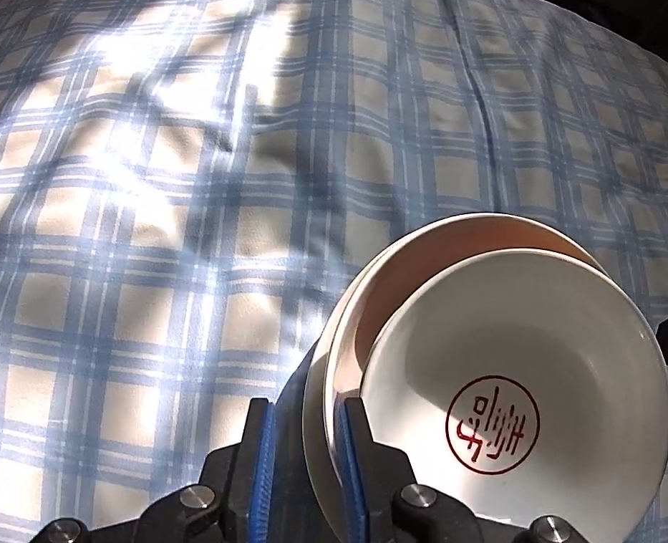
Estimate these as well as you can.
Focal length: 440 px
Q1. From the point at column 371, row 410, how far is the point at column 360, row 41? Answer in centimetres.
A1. Straight line: 26.3 cm.

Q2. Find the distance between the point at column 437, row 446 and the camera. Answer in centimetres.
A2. It's roughly 15.9 cm from the lens.

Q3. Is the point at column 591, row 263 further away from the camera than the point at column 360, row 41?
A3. No

